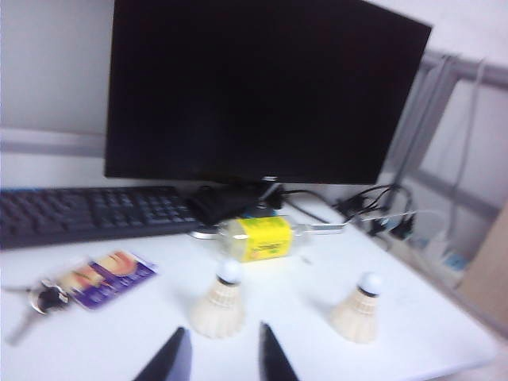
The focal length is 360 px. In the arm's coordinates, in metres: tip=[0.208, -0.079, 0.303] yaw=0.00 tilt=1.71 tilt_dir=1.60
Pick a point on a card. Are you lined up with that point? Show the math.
Card: at (107, 276)
Going straight down, the gripper lands: below the image
Error right in the image ≈ -0.136 m
Error up in the image ≈ 0.304 m
Image right, in the arm's axes = (cos(yaw), sin(yaw)) = (cos(0.00), sin(0.00)) = (1.000, 0.000)
Image up, in the arm's axes = (-sin(yaw), cos(yaw)) = (0.000, 1.000)
Move = error right × image right + error up × image up = -0.136 × (1.000, 0.000) + 0.304 × (0.000, 1.000) = (-0.136, 0.304) m
New position = tip + move = (0.208, -0.079) + (-0.136, 0.304) = (0.072, 0.225) m
Length of the move = √((-0.136)² + 0.304²) = 0.333 m
Lined up (within 0.02 m)? 0.333 ≥ 0.02, so no
